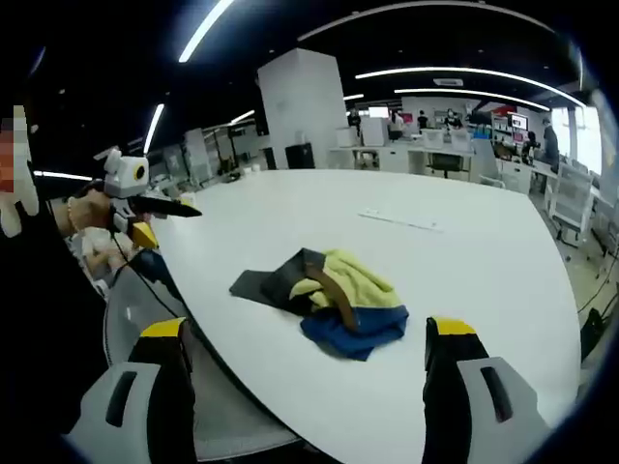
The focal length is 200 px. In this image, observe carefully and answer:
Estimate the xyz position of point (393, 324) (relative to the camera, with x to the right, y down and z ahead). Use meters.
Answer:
(0.132, 0.142, 0.270)

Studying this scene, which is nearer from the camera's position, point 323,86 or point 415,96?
point 323,86

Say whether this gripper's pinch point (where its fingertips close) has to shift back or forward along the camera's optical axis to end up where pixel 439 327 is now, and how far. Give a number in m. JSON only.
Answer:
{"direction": "back", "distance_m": 0.047}

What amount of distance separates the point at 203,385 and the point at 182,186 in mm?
6096

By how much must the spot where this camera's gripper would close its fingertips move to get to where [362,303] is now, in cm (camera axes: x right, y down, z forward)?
(7.4, 5.5, 16.7)

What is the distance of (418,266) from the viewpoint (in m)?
0.40

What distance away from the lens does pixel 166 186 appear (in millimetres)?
4404

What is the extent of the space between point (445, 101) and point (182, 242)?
7.45m

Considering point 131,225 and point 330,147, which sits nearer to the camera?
point 131,225

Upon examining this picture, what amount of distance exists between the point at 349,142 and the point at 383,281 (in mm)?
2641

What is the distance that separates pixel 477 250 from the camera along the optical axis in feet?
1.25

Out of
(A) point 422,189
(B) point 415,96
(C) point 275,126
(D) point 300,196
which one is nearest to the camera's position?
(A) point 422,189

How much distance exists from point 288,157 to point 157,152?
4444 mm

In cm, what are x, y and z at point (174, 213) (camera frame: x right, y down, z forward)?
(-21.7, -3.0, 28.6)

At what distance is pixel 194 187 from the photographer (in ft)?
16.61

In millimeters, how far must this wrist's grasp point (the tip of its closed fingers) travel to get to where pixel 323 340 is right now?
196

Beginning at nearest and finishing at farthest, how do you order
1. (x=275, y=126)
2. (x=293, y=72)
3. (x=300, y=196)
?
1. (x=300, y=196)
2. (x=293, y=72)
3. (x=275, y=126)

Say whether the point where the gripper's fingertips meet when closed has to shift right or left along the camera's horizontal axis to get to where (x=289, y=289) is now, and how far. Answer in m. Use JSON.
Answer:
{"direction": "left", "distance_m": 0.041}

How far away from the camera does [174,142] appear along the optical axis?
464.4cm

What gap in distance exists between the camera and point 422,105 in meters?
4.97

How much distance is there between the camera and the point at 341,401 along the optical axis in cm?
19.5

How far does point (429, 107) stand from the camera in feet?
15.94

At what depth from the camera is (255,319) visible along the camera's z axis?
354mm

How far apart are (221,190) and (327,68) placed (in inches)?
118.67

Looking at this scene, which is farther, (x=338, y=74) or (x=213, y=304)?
(x=338, y=74)

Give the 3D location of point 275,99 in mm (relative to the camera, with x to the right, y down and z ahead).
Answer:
(-542, -2288, 2975)

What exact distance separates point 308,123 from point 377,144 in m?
1.17
